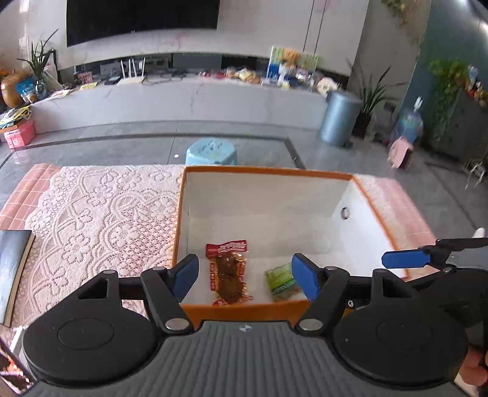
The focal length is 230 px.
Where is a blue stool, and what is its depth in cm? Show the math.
Position in the image: (210, 151)
Endpoints: (186, 151), (236, 151)
Apparent size = 236 - 186 = 50 px
Real size: about 23.9 cm
Depth = focal length * real size / apparent size = 230 * 23.9 / 50 = 109.9 cm
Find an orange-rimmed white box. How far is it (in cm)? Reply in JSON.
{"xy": [268, 172], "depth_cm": 35.2}
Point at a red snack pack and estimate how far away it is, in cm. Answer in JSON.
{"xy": [228, 275], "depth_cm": 32.5}
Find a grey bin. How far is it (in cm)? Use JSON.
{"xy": [340, 122], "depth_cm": 146.6}
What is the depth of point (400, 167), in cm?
149.6
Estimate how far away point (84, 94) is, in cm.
121.3
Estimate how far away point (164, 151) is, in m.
1.263
